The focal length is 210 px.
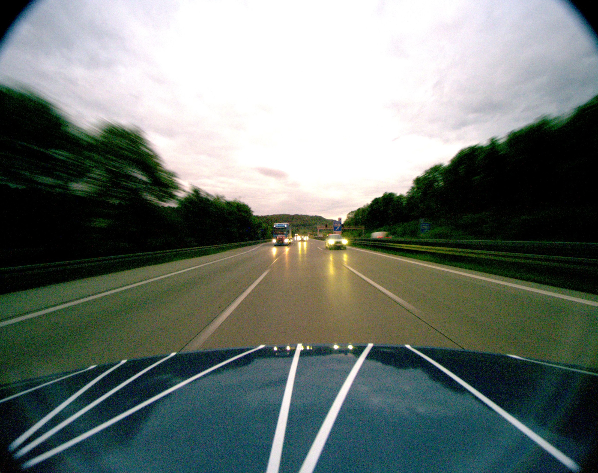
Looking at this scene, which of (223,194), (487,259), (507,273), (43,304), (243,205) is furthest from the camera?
(243,205)

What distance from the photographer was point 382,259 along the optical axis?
1377cm

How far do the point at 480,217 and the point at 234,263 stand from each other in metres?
47.7

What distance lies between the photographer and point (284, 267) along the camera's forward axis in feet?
36.8

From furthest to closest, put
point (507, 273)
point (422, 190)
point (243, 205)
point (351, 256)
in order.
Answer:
point (422, 190)
point (243, 205)
point (351, 256)
point (507, 273)

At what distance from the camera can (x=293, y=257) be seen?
648 inches

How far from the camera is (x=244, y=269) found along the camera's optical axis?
11.0 meters

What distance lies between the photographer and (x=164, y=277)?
909 cm

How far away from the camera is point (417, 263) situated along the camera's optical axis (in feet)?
37.1

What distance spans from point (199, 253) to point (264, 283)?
13757 millimetres

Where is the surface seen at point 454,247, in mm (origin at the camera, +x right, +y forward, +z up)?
(8121, 11063, -431)

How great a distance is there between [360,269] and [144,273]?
10.6 meters

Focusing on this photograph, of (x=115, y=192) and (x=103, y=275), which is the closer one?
(x=103, y=275)

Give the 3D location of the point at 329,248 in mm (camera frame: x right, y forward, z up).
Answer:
(3630, 25833, -1138)

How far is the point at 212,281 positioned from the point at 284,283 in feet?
9.48

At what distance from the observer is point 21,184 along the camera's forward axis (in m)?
10.8

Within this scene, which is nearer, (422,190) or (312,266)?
(312,266)

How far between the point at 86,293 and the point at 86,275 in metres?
3.56

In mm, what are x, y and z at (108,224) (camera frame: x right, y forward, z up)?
(-20169, 22042, 1463)

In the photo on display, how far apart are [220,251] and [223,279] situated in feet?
52.4

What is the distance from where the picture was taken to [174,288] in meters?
7.08

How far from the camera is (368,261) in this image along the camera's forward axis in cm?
1286

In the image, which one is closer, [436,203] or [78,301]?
[78,301]
